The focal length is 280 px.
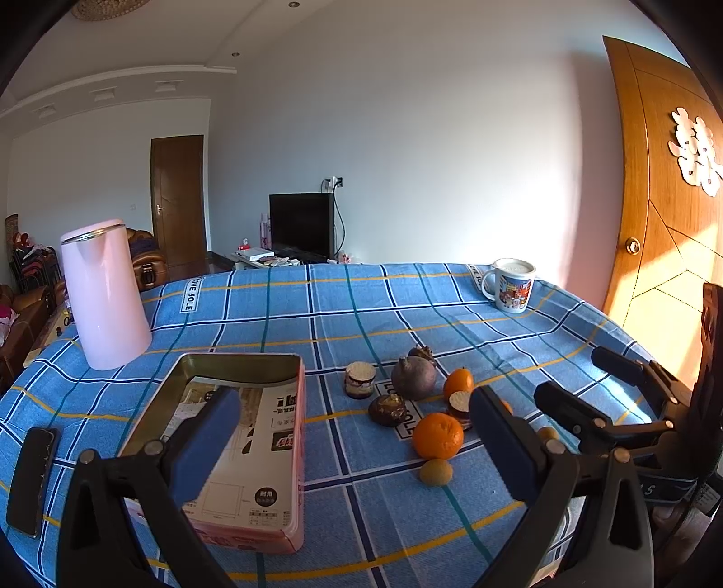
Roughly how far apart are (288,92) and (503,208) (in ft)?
6.72

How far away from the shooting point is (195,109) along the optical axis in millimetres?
2883

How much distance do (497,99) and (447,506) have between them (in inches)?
58.07

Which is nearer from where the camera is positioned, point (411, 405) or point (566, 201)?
point (411, 405)

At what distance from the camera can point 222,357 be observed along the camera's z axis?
0.29m

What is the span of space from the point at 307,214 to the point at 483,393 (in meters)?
1.87

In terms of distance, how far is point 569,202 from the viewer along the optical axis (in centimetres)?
84.5

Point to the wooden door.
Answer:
(668, 253)

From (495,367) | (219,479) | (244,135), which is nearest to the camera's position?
(219,479)

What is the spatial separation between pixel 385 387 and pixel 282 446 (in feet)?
0.46

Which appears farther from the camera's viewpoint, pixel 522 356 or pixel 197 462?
pixel 522 356

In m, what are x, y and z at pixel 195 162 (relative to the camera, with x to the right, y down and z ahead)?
(-2.445, -2.268, 3.316)

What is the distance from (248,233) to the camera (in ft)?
9.39

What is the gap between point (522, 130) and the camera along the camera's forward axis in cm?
87.3

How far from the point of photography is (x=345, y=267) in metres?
0.56

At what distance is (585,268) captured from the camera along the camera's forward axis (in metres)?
0.87

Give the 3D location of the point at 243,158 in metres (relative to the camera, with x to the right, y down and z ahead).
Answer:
(-1.247, -1.700, 2.612)

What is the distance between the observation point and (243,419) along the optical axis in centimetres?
25.3
